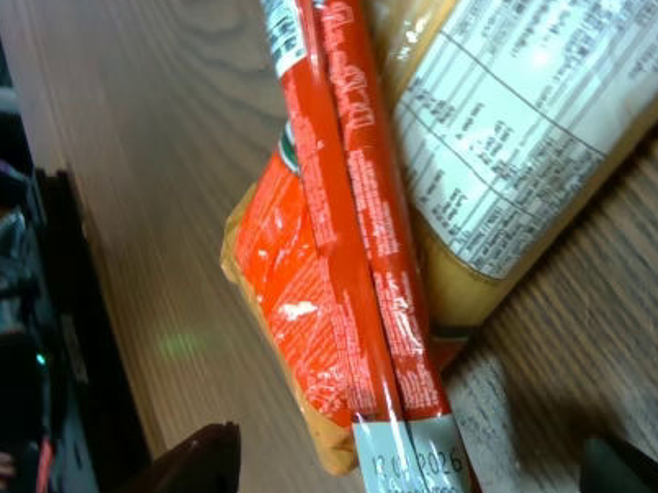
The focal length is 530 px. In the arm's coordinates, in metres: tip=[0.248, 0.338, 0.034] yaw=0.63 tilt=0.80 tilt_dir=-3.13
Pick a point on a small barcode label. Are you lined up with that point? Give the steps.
Small barcode label: at (290, 40)
Going straight down, the gripper lands at: (438, 442)
Error right in the image ≈ -0.039 m
Error up in the image ≈ 0.085 m
Image right, in the arm's axes = (cos(yaw), sin(yaw)) = (cos(0.63), sin(0.63)) = (0.808, 0.589)
Image up, in the arm's axes = (-sin(yaw), cos(yaw)) = (-0.589, 0.808)
Move = error right · image right + error up · image up = -0.039 · (0.808, 0.589) + 0.085 · (-0.589, 0.808) = (-0.082, 0.046) m
New position = tip + move = (0.248, 0.338) + (-0.082, 0.046) = (0.166, 0.384) m
Distance to move = √((-0.082)² + 0.046²) = 0.094 m
Lined up (within 0.02 m)? 0.094 ≥ 0.02, so no
